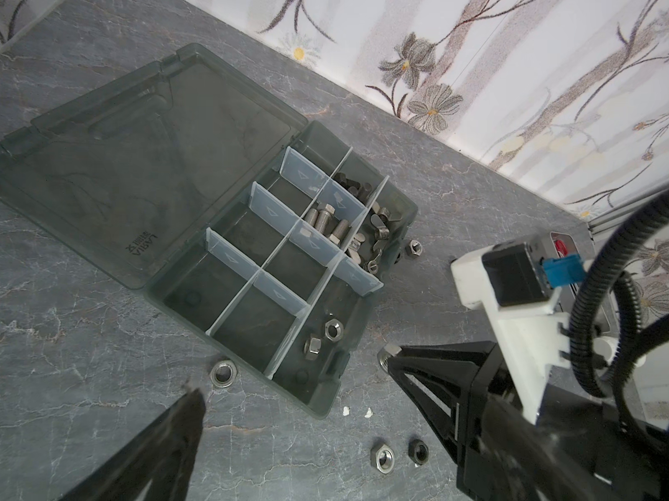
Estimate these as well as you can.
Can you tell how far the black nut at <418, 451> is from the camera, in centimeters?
about 33.5 centimeters
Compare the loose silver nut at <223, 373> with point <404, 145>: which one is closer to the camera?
the loose silver nut at <223, 373>
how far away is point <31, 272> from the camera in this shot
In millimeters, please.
about 261 millimeters
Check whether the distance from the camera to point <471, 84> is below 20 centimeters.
no
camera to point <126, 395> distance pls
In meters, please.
about 0.255 meters
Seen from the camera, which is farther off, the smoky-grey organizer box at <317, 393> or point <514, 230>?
point <514, 230>
